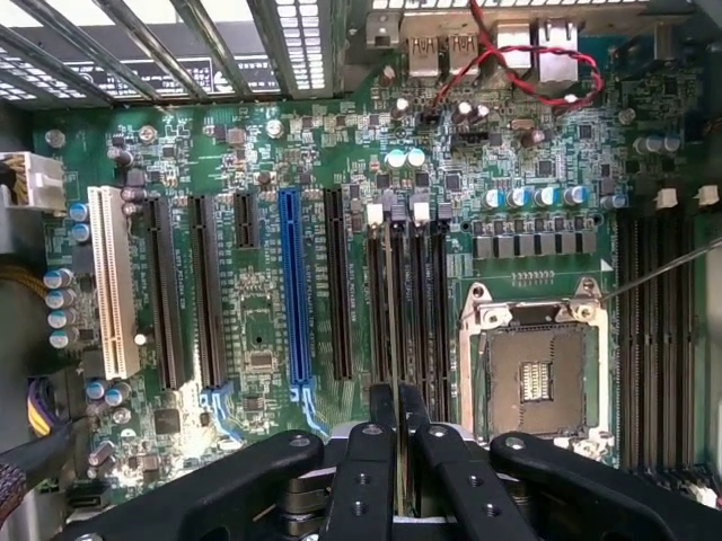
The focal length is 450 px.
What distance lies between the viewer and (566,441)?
8.91 inches

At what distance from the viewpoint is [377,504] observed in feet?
0.255

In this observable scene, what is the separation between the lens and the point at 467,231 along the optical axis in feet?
0.713

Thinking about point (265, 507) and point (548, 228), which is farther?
point (548, 228)

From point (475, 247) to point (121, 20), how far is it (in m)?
0.164

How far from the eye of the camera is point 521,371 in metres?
0.222

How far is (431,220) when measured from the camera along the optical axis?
213 millimetres

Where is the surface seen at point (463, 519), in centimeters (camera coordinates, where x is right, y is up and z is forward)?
(1.7, -4.1, 7.4)

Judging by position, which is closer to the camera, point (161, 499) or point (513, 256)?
point (161, 499)

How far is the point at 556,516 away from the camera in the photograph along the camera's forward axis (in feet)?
0.307

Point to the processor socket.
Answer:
[539, 377]

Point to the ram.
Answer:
[394,354]

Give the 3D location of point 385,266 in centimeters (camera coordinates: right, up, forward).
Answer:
(1.2, 0.4, 21.0)

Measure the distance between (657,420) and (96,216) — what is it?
11.46 inches

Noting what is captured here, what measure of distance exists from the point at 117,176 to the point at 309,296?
0.347ft

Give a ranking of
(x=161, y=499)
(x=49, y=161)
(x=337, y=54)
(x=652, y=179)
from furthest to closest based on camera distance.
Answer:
(x=652, y=179) → (x=49, y=161) → (x=337, y=54) → (x=161, y=499)

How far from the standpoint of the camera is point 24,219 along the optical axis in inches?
7.79

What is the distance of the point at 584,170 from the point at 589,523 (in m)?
0.179

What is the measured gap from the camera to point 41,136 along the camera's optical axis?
0.668 ft
